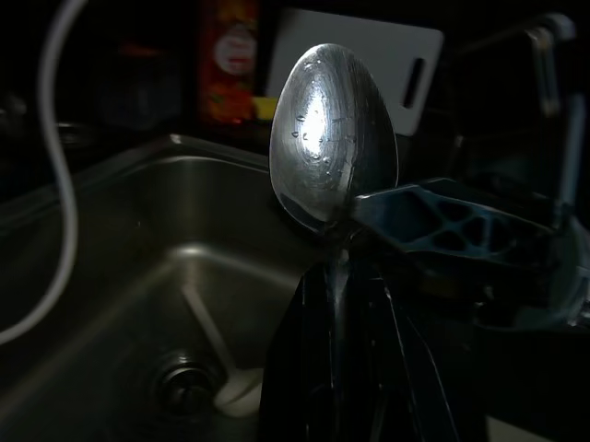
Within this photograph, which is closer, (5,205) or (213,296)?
(5,205)

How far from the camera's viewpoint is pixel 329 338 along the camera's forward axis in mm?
74

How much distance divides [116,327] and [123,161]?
0.223 m

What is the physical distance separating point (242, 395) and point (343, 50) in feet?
1.368

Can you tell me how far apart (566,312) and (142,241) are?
0.540m

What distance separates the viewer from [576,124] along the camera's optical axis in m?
0.140

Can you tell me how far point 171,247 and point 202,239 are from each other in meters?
0.050

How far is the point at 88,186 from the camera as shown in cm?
44.6

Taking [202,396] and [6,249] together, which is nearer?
[6,249]

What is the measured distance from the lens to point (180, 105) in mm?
635

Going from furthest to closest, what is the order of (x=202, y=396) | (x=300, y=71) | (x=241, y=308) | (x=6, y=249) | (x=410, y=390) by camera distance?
(x=241, y=308) > (x=202, y=396) > (x=6, y=249) > (x=300, y=71) > (x=410, y=390)

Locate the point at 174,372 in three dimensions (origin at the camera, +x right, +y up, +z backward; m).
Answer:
(-0.157, -0.193, -0.467)

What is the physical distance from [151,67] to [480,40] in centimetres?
50.6

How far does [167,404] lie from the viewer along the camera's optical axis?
1.427ft

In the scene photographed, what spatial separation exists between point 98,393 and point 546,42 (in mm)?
505

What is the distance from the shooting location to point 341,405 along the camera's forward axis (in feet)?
0.223

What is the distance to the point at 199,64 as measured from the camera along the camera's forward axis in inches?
23.33

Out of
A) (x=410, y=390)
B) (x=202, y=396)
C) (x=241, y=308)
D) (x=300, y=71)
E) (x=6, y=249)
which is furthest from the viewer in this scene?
(x=241, y=308)

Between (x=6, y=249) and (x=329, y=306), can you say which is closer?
(x=329, y=306)

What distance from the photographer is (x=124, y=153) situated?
514mm

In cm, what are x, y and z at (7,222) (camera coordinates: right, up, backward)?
(-29.0, -0.3, -36.8)

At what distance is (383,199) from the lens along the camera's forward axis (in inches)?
3.81

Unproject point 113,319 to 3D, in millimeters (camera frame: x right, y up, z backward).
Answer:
(-250, -135, -500)
